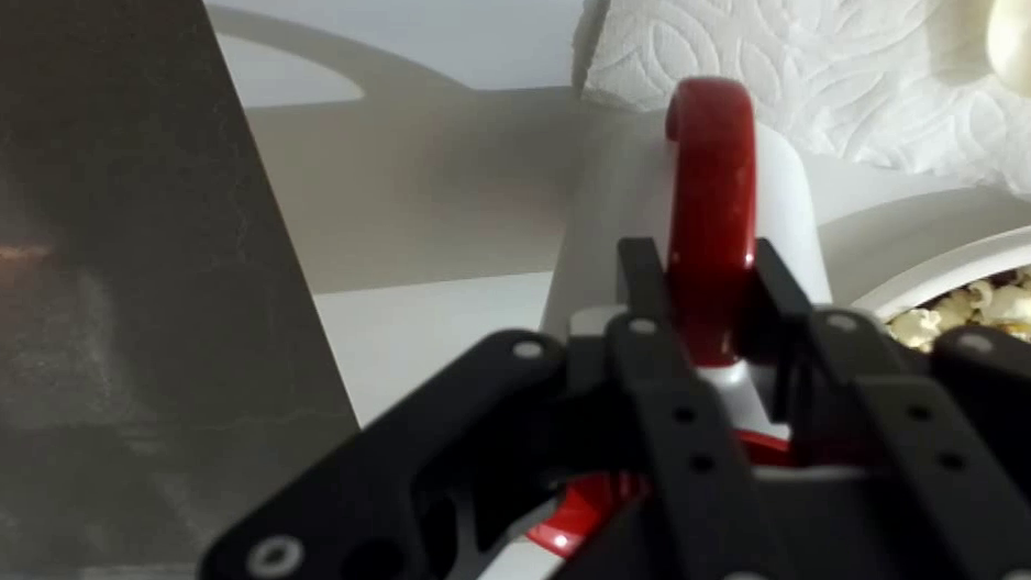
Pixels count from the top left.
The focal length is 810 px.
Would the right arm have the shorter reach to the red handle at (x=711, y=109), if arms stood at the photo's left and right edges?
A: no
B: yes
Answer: B: yes
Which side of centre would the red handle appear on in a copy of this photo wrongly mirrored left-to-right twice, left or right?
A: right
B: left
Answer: A: right
